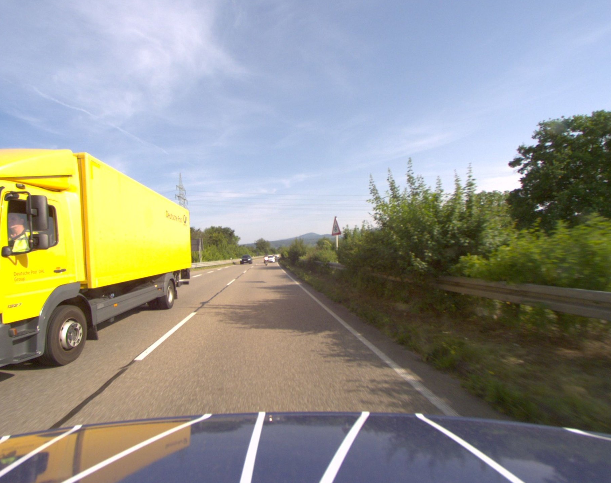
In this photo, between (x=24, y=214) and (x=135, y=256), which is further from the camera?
(x=135, y=256)

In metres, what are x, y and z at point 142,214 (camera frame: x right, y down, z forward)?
(-3.95, -0.66, 6.90)

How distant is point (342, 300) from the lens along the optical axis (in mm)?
9312

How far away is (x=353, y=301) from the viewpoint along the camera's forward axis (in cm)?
930

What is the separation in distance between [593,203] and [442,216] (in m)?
36.0

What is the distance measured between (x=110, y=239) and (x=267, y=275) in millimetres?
18801

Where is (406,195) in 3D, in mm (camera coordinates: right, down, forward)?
(2496, -1163, 8413)

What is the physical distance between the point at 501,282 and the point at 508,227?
1330 mm

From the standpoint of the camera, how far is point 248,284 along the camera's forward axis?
1652cm

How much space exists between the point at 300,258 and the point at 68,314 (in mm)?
25808

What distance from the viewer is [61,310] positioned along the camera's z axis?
3.92 metres

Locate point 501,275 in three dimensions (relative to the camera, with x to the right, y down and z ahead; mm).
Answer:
(2705, 494, 4749)

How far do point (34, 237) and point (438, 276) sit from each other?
22.5ft

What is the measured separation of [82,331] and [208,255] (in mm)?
47401

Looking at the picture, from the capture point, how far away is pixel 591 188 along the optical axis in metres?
30.9

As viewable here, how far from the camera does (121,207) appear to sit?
582cm

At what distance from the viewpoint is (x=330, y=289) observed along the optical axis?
1213cm

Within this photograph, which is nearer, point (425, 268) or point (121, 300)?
point (425, 268)

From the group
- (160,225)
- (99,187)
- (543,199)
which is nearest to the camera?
(99,187)

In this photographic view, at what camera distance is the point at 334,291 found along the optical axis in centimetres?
1146

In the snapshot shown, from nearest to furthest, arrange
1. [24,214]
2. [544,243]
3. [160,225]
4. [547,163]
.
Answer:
[24,214] → [544,243] → [160,225] → [547,163]

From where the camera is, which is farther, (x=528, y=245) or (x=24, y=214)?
(x=528, y=245)

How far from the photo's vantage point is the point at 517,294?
4532 mm
